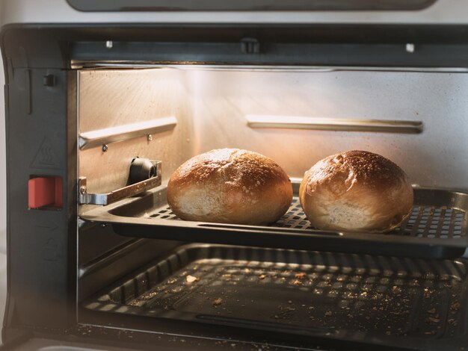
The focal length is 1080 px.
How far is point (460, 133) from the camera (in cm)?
94.0
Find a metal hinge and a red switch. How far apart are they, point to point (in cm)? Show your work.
Metal hinge: at (120, 191), depth: about 84.4 cm
Red switch: at (45, 192), depth: about 79.4 cm
Offset across the image: about 5.0 cm
Depth offset = 84.4 - 79.4 = 5.0 cm
Total distance = sqrt(offset across the image^2 + depth offset^2) = sqrt(5.0^2 + 5.0^2) = 7.1 cm
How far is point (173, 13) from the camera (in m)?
0.736
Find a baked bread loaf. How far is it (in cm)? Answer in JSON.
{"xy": [230, 187], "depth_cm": 86.2}
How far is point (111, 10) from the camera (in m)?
0.745
